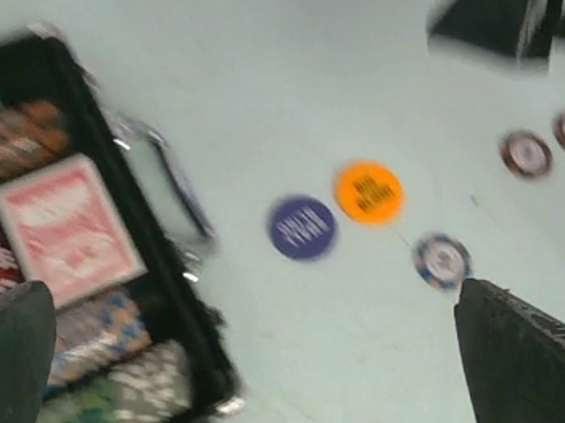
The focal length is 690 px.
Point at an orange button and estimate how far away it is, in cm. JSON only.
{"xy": [369, 190], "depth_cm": 50.3}
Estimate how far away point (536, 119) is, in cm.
54.6
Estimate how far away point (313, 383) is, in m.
0.442
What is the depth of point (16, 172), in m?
0.453
